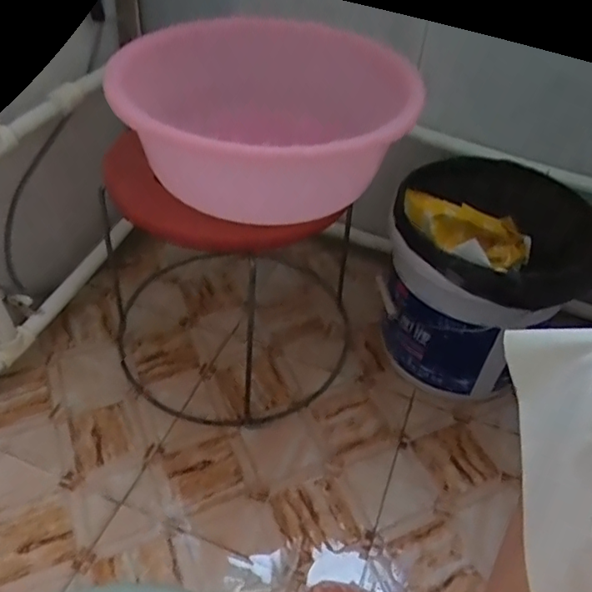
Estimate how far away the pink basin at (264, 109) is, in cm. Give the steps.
Edges: (105, 97), (424, 97)
True span ≈ 36.6 cm
Apparent span = 424 − 105 = 319 px
Focal length ≈ 560 px
Distance from the camera = focal length × true span / apparent span = 560 × 36.6 / 319 = 64.3 cm
